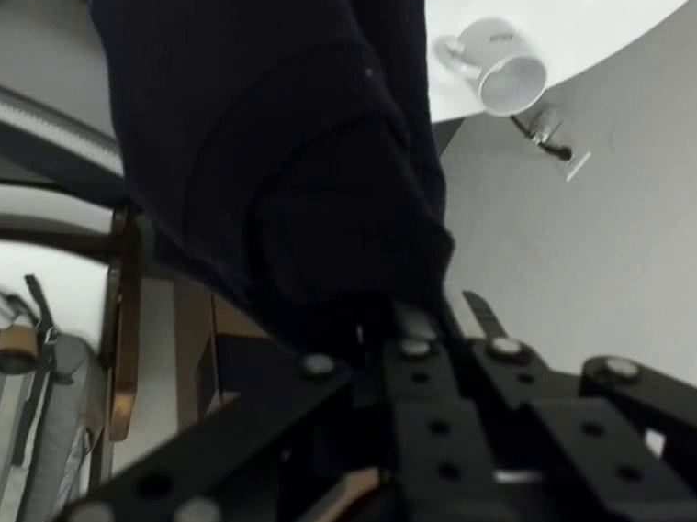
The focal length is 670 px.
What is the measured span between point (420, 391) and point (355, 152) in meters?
0.08

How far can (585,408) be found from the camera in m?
0.11

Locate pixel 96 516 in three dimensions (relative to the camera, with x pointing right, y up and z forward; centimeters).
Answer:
(-3.2, -3.2, 8.3)

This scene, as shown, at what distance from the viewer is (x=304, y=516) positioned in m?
0.12

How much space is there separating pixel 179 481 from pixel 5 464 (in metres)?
1.41

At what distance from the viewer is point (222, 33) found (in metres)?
0.18

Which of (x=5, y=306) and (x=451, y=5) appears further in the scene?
(x=5, y=306)

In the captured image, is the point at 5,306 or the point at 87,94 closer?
the point at 87,94

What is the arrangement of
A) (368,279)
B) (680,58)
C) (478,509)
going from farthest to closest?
(680,58)
(368,279)
(478,509)

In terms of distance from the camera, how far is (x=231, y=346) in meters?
1.37

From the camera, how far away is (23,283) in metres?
1.22

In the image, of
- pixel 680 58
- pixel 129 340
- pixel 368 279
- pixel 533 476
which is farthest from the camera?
pixel 129 340

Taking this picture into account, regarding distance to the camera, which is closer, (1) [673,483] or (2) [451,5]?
(1) [673,483]

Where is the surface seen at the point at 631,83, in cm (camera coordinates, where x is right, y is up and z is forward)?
(44.8, 28.4, 110.9)

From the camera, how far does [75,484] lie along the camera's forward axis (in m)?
1.33

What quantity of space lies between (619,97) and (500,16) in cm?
42.8

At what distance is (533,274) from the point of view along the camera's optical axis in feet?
4.18

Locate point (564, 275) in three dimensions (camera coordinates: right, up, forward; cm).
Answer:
(37.0, -2.5, 120.1)

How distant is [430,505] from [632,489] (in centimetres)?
2.7

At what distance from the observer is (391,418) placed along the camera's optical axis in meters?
0.11

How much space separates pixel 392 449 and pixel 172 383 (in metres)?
1.66

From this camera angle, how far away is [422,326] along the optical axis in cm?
14.5

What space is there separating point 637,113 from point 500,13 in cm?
41.5
